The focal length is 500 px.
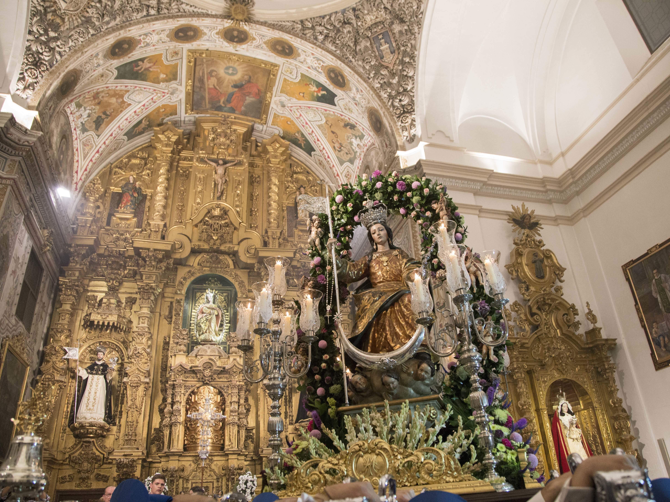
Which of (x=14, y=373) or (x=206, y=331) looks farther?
(x=206, y=331)

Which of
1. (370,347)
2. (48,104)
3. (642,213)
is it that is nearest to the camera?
(370,347)

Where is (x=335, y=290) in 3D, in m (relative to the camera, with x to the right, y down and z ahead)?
(0.01, 0.48, 6.08)

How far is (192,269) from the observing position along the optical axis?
39.5 ft

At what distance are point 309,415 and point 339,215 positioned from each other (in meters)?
2.60

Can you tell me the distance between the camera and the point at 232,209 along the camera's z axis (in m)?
12.5

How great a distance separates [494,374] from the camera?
18.0ft

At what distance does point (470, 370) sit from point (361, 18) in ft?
25.7

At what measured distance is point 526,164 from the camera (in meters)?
9.46

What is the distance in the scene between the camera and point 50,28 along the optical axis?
8.59 metres

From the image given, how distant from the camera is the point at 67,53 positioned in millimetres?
8814

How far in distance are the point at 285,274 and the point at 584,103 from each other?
6721mm

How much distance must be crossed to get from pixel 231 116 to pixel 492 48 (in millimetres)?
6523

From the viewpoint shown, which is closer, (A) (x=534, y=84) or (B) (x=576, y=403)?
(B) (x=576, y=403)

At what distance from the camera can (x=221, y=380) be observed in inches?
427

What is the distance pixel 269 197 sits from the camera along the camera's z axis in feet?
42.2

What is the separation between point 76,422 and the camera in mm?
9609

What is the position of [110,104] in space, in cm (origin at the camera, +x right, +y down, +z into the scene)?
(-505, -330, 1142)

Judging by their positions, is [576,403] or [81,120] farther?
[81,120]

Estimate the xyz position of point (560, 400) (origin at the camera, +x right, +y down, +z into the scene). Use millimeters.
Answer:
(3255, 2152, 7160)

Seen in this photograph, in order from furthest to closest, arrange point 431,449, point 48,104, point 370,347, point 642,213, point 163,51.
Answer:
point 163,51 > point 48,104 > point 642,213 > point 370,347 > point 431,449

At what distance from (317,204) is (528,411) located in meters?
4.18

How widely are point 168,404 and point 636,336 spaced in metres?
8.64
